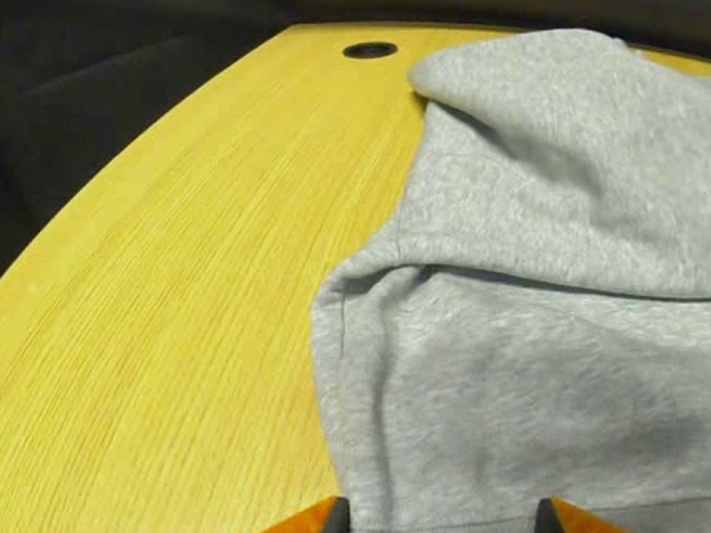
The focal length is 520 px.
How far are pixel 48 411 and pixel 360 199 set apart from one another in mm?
200

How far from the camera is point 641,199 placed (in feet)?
0.665

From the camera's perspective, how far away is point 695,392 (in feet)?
0.477

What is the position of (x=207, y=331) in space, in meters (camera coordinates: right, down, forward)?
(-0.066, 0.031, 0.216)

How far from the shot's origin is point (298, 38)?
0.540 m

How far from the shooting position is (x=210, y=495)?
0.157 metres

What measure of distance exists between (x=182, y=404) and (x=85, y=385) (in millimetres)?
55

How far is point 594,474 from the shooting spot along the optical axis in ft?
0.451

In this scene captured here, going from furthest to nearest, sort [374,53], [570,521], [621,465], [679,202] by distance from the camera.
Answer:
[374,53]
[679,202]
[621,465]
[570,521]

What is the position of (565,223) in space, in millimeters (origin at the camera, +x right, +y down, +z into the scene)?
(95, -23, 217)

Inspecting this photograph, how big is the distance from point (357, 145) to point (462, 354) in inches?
7.77

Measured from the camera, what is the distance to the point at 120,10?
487 millimetres

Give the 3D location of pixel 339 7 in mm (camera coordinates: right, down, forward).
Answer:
(-32, -341, 523)

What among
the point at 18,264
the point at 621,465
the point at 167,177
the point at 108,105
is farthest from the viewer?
the point at 108,105

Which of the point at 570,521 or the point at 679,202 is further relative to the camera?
the point at 679,202

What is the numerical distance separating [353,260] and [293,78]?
0.990ft

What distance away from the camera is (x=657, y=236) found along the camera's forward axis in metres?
0.196

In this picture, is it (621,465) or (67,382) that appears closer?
(621,465)

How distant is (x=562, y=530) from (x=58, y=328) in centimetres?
24.5

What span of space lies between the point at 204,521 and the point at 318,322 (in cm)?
9.7

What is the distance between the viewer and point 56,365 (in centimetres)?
21.1

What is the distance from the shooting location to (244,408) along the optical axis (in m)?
0.184

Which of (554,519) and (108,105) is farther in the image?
(108,105)
